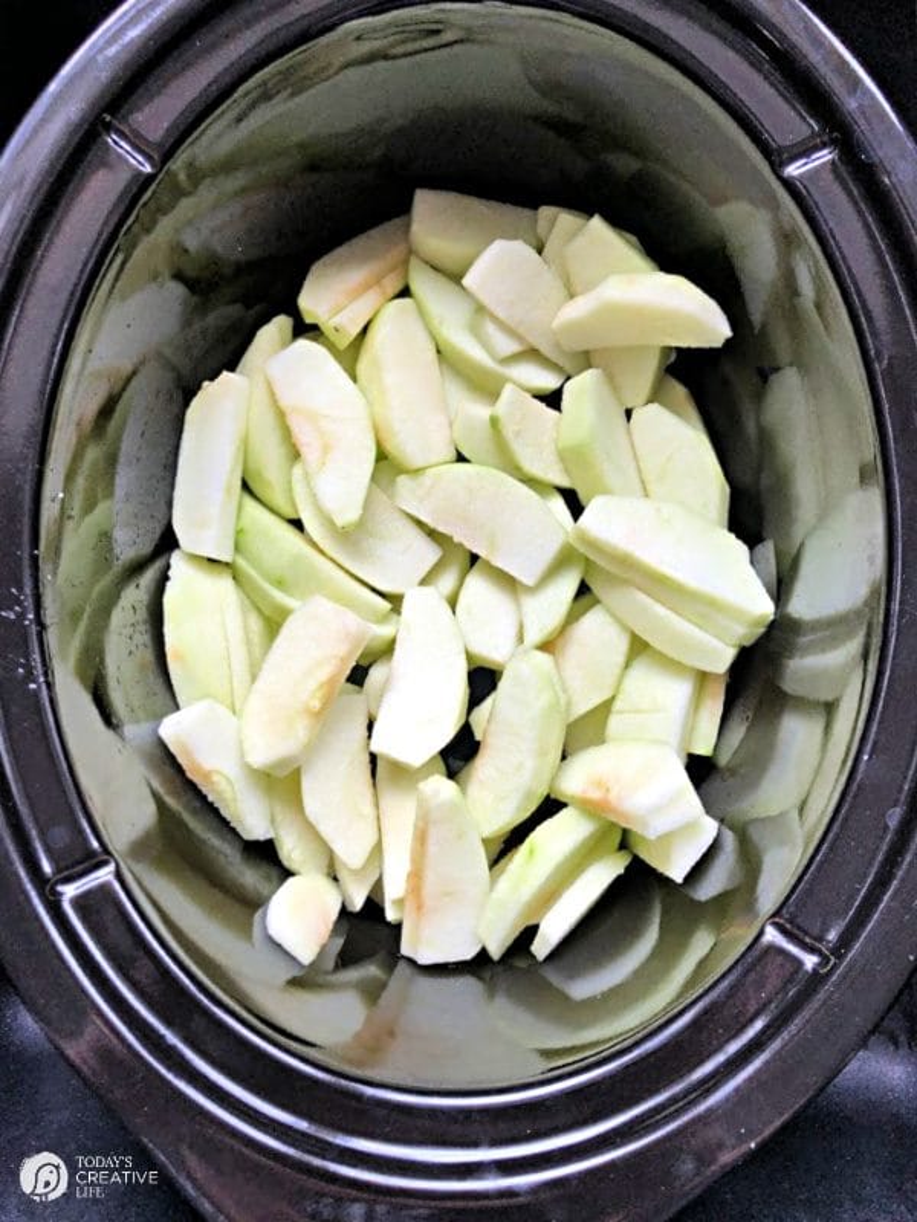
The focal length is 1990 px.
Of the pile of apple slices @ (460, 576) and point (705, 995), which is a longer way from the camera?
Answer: the pile of apple slices @ (460, 576)
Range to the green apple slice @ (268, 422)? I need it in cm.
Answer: 65.5 cm
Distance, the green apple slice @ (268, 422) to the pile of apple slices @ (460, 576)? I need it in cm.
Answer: 8.3 cm
